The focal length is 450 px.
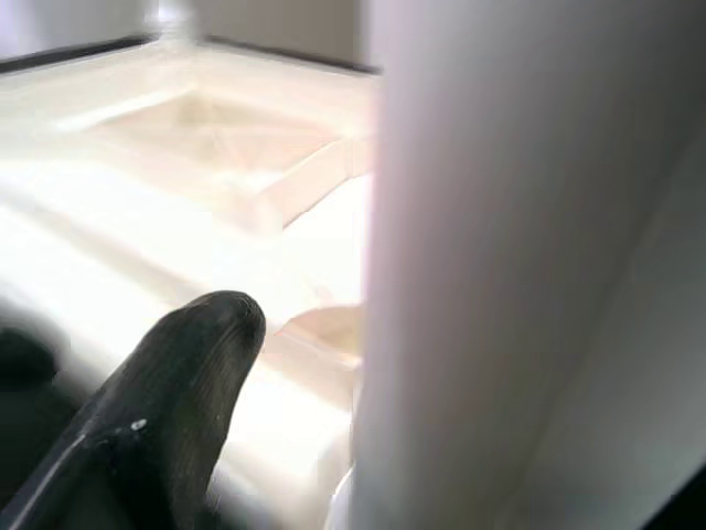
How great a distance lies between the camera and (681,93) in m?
0.04

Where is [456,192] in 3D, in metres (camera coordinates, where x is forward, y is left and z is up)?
(0.057, -0.013, 0.009)

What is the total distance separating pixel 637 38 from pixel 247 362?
2.98 inches

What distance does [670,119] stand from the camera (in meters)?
0.04

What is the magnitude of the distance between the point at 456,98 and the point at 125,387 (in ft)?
0.19

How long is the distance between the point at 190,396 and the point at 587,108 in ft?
0.20

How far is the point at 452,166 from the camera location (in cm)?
5.5

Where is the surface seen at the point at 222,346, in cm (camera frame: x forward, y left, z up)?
(7.4, 2.2, -1.4)

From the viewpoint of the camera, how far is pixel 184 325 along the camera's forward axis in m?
0.08

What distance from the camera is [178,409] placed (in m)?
0.06

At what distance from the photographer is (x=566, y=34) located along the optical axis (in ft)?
0.14

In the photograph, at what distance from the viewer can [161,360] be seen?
2.62 inches

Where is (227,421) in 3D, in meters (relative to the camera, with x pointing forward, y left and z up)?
(0.077, 0.022, -0.028)

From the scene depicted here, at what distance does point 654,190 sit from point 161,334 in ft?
0.24

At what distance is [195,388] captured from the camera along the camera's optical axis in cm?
6.5

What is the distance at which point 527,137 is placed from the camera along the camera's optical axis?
0.170ft
